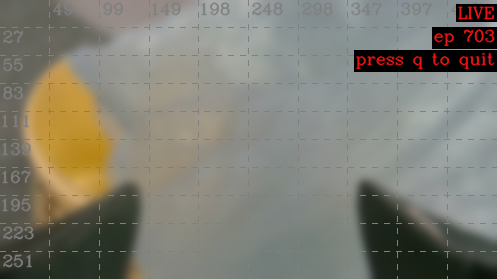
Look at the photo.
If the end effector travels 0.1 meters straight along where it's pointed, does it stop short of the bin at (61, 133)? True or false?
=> True.
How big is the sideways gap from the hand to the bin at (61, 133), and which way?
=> 0.235 meters to the left.
